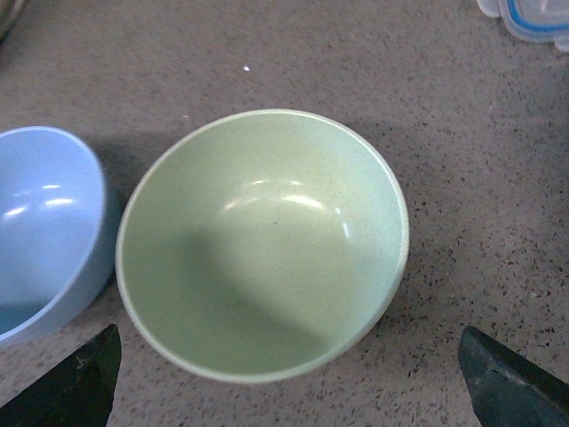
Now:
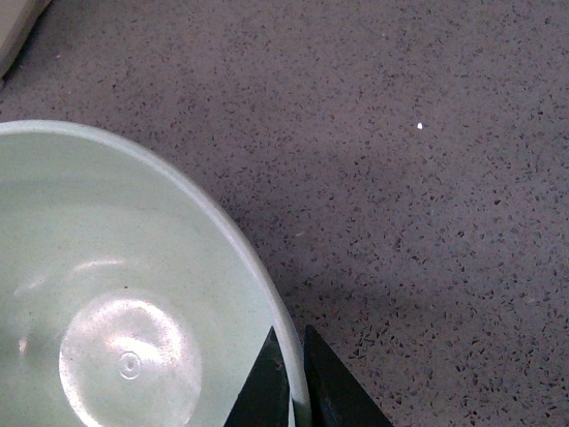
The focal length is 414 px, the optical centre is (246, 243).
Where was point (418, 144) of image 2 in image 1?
[243, 80]
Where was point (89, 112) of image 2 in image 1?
[31, 94]
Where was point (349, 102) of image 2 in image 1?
[200, 61]
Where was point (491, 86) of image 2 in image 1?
[298, 34]
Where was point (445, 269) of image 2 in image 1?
hidden
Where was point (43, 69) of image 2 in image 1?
[4, 71]
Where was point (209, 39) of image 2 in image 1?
[113, 34]
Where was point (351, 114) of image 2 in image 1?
[201, 68]
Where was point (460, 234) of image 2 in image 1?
hidden
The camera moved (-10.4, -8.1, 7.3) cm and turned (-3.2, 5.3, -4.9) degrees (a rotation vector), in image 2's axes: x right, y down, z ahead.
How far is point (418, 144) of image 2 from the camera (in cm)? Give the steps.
In image 1: (243, 80)
Lens distortion: small
Corrected for the turn = (243, 80) rotated by (3.2, -5.3, 4.9) degrees = (219, 51)
Parallax in x = 219 - 418 = -199 px
Pixels from centre = 219 - 246 = -27 px
Depth = (focal length × move right - pixels from centre × move ahead) / parallax = (414 × (-10.4) - (-27) × 7.3) / (-199) = (-4305.6 - (-197.1)) / (-199) = -4108.5 / (-199) = 20.6 cm
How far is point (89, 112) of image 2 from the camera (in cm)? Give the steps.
In image 1: (31, 94)
Lens distortion: small
Corrected for the turn = (31, 94) rotated by (3.2, -5.3, 4.9) degrees = (-10, 37)
Parallax in x = -10 - 89 = -99 px
Pixels from centre = -10 - 246 = -256 px
Depth = (focal length × move right - pixels from centre × move ahead) / parallax = (414 × (-10.4) - (-256) × 7.3) / (-99) = (-4305.6 - (-1868.8)) / (-99) = -2436.8 / (-99) = 24.6 cm
